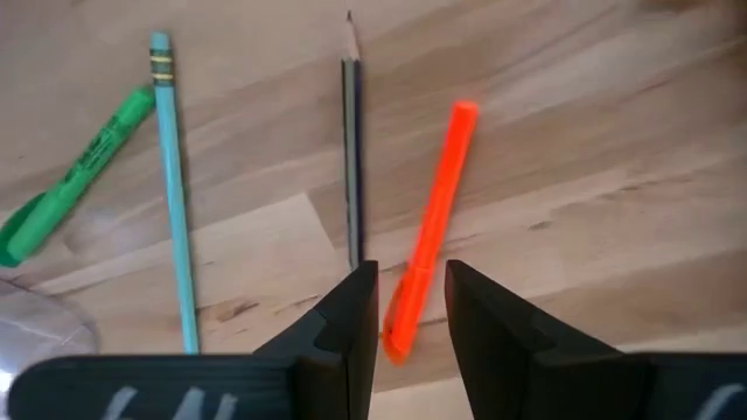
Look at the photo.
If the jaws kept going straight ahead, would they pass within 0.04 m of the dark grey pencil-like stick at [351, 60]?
No

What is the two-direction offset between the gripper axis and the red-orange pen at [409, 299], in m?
0.004 m right and 0.053 m down

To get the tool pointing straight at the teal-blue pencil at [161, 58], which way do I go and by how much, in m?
0.101 m left and 0.060 m up

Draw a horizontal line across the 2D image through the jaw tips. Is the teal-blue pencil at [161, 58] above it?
Yes

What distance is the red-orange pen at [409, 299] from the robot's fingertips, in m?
0.086 m

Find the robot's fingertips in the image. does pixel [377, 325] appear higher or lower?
Lower

